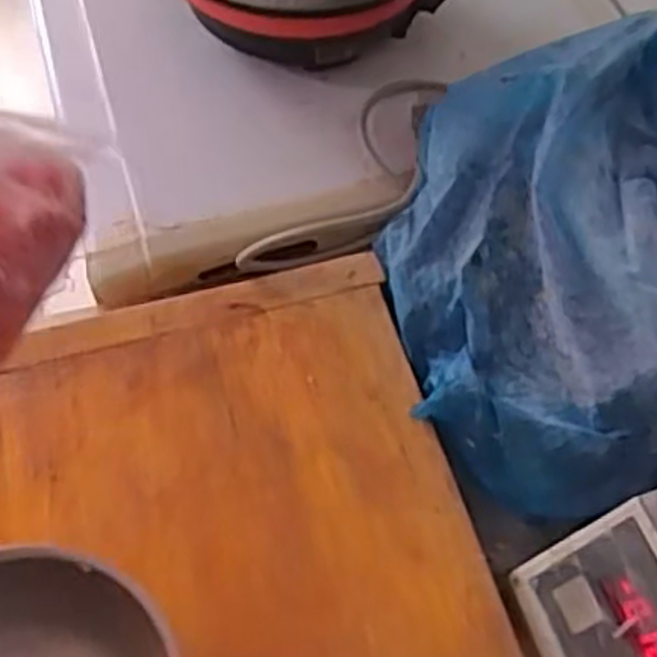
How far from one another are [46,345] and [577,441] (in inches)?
14.07

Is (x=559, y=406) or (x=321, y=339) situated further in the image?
(x=321, y=339)

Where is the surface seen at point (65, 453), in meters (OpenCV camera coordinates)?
(-0.169, 0.080, 0.632)

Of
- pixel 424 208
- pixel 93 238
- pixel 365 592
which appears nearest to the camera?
pixel 365 592

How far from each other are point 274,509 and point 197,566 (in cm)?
5.7

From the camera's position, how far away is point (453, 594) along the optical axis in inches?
22.65

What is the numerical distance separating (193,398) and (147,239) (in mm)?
147

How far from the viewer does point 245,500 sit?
611 millimetres

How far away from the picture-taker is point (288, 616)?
22.48 inches

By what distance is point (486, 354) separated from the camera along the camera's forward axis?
2.040ft

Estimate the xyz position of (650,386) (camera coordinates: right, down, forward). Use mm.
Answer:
(186, 33, 550)

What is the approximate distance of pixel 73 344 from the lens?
26.26 inches

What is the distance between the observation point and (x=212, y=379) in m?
0.654

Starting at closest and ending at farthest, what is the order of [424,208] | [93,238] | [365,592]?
[365,592] → [424,208] → [93,238]

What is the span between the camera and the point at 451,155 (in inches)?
25.74

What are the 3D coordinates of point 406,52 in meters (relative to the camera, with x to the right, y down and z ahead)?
(0.071, -0.250, 0.849)

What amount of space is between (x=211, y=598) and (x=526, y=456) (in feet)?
0.684

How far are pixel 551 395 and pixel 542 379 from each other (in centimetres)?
1.2

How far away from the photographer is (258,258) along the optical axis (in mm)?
733

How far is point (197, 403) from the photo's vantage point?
2.120 ft

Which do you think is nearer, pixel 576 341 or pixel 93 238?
pixel 576 341

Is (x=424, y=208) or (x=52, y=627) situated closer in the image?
(x=52, y=627)

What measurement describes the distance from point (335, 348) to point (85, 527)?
19.8 cm
